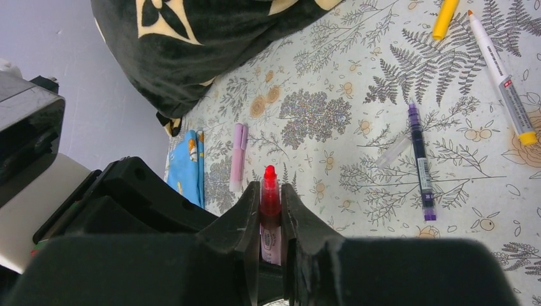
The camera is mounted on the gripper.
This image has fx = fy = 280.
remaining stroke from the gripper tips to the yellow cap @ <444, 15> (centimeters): 19
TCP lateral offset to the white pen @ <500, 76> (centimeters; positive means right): +19
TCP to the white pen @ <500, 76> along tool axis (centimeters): 11
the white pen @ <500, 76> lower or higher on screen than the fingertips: higher
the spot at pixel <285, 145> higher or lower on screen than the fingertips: higher
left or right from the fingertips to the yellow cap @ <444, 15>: right
